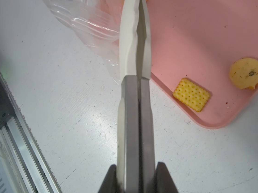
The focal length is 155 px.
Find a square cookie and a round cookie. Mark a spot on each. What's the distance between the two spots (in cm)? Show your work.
Square cookie: pixel (191, 94), depth ≈ 23.3 cm
Round cookie: pixel (247, 72), depth ≈ 21.7 cm
Offset across the image ≈ 7.7 cm
Depth offset = 23.3 - 21.7 = 1.6 cm
Distance = √(offset across the image² + depth offset²) = √(7.7² + 1.6²) = 7.9 cm
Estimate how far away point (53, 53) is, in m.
0.337
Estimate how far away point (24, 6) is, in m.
0.392
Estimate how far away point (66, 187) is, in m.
0.274
